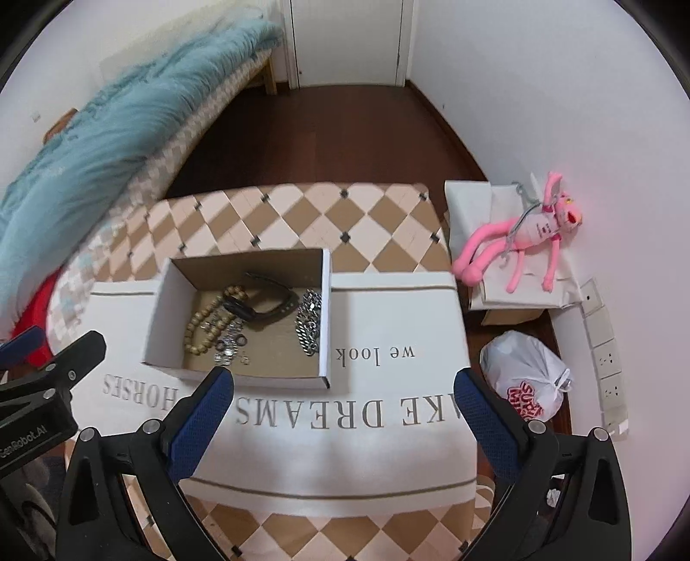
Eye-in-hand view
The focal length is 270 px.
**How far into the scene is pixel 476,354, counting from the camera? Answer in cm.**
70.3

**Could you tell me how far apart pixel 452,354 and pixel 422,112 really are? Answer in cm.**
174.5

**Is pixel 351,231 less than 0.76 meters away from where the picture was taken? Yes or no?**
Yes.

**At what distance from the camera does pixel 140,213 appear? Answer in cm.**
38.3

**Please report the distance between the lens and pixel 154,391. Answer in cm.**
24.5

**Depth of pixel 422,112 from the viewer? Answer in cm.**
140.0

